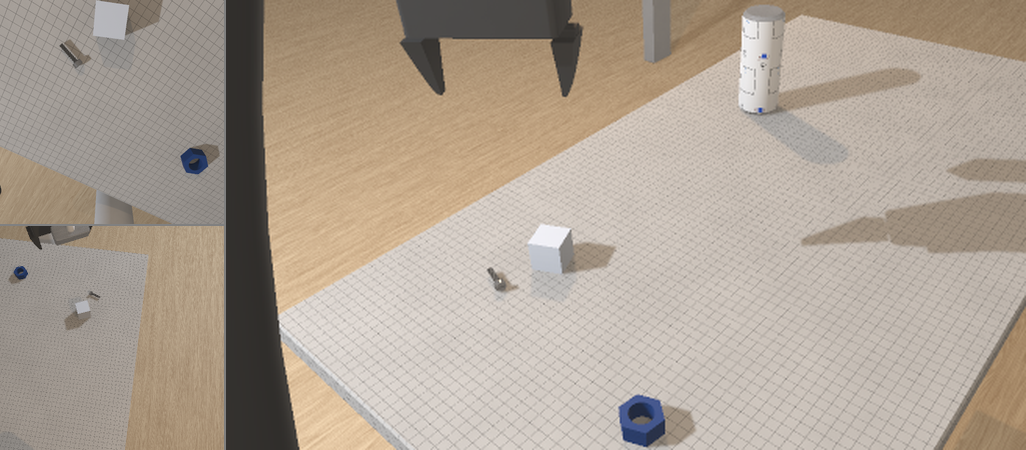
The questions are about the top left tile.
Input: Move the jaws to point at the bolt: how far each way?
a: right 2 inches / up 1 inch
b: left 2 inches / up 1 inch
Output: b: left 2 inches / up 1 inch
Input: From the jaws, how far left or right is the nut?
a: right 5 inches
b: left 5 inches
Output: a: right 5 inches
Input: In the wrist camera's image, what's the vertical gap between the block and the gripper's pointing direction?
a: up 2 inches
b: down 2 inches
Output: a: up 2 inches
